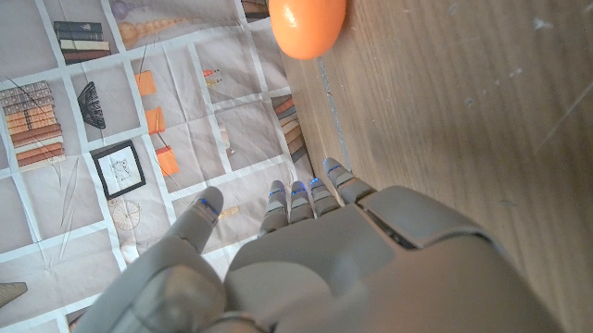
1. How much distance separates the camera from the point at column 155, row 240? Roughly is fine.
It's 49 cm away.
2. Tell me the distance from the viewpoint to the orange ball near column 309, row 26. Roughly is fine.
Its depth is about 18 cm.
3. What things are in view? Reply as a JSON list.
["grey robotic hand", "rounded orange object", "wooden surface", "backdrop printed with shelves"]
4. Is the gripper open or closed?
Open, holding nothing
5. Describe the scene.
A grey robotic hand reaches over a wooden surface with a shiny, rounded orange object at the top edge. Beside the surface is a wrinkled backdrop printed with shelves holding books, a framed picture and other decorations.
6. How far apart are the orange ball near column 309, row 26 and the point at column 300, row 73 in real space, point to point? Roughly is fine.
roughly 24 cm
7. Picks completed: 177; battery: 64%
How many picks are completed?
177 picks
